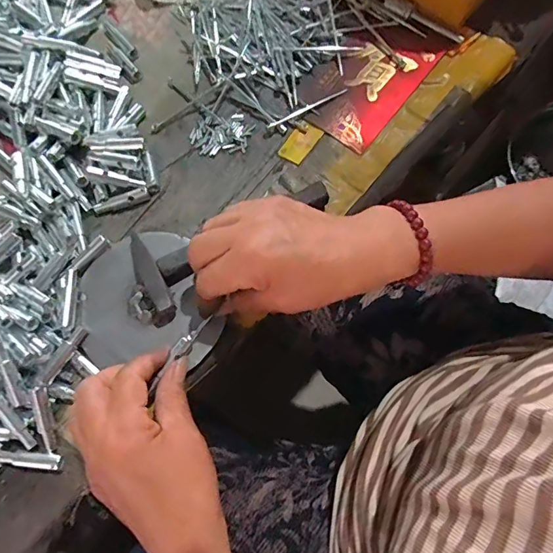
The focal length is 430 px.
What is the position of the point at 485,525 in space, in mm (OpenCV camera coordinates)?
(123, 147, 248)

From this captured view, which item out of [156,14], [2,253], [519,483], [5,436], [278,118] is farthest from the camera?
[156,14]

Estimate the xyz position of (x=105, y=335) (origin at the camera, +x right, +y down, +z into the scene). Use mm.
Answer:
(-142, 49, 350)

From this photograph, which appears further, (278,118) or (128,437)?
(278,118)

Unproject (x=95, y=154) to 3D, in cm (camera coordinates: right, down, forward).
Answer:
(-16.4, -11.0, 38.7)

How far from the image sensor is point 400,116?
0.41 meters

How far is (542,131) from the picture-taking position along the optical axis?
986 mm

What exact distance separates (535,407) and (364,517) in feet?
0.66

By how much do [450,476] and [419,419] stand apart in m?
0.10

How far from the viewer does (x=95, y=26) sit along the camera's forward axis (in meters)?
0.45

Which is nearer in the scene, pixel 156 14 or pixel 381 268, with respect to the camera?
pixel 381 268

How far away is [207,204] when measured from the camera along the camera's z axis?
0.39m

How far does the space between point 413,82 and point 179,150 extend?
237mm

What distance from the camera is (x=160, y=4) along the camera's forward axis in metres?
0.47

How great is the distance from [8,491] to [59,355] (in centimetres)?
10.7

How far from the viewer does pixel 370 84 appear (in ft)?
1.40

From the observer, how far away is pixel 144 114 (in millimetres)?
420

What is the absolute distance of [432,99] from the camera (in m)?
0.42

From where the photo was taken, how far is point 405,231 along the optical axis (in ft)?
0.96

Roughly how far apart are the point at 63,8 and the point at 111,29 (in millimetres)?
64

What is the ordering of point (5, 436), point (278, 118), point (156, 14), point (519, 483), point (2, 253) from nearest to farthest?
1. point (519, 483)
2. point (5, 436)
3. point (2, 253)
4. point (278, 118)
5. point (156, 14)

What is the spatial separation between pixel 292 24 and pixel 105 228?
11.18 inches
